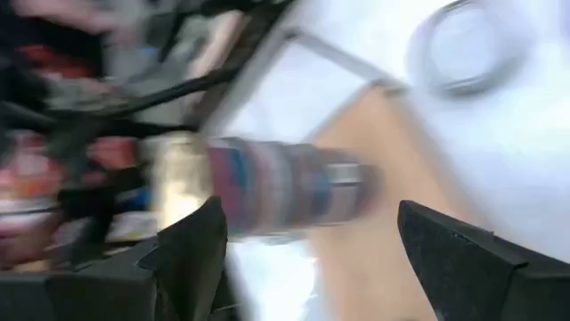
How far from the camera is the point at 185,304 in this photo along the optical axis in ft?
0.235

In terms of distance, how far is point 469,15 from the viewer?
0.264 m

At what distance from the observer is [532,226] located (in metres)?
0.251

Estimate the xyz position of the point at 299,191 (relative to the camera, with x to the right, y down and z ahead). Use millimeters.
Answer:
(9, 23, 229)

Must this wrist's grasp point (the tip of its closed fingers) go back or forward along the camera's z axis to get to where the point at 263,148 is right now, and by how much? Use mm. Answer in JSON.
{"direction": "forward", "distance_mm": 120}

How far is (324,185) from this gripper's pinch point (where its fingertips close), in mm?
141

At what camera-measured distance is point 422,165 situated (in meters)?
0.280

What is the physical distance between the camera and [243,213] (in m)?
0.198

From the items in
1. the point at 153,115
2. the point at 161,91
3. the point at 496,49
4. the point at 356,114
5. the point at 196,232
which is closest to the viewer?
the point at 196,232

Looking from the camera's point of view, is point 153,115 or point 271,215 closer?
point 271,215

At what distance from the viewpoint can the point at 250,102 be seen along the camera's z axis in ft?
1.890

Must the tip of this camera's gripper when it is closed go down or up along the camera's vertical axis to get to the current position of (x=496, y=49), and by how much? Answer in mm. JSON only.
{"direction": "up", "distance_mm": 116}

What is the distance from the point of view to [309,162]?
0.246 m

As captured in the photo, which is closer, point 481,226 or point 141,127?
point 481,226

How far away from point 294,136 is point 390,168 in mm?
205

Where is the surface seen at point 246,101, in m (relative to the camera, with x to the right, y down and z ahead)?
(-0.085, -0.123, 0.587)

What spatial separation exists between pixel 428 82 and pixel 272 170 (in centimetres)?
22.1

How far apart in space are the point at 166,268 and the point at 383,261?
0.289 metres

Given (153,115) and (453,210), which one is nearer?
(453,210)

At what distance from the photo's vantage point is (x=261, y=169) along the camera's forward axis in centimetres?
21.3

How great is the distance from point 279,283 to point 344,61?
37.4cm

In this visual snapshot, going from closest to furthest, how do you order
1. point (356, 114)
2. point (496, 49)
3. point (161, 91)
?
point (496, 49) → point (356, 114) → point (161, 91)

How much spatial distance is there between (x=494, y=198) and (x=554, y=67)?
123 millimetres

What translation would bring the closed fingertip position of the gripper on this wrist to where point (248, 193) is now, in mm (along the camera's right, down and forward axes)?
(-38, 4, 91)

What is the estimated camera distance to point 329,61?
42.8 centimetres

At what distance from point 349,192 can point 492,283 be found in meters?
0.207

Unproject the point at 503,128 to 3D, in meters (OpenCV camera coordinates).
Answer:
(0.203, -0.031, 0.269)
